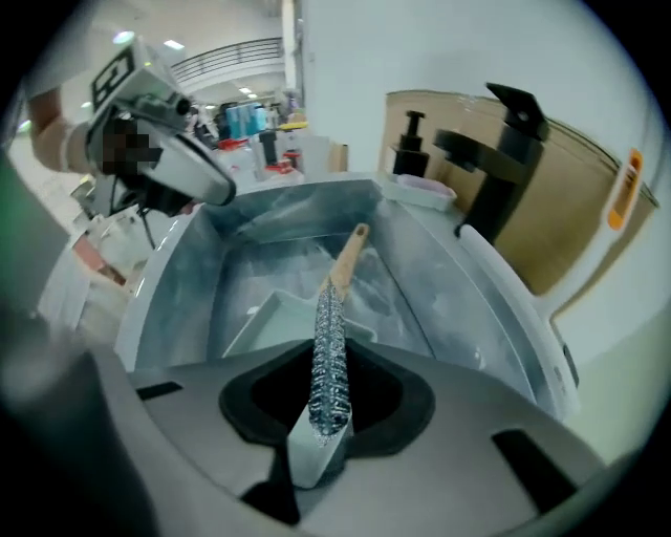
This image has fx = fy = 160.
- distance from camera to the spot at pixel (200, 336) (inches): 7
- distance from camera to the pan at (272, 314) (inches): 9
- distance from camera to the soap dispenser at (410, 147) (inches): 9
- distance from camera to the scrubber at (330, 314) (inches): 4
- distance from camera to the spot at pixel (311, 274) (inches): 12
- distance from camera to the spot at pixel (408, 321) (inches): 9
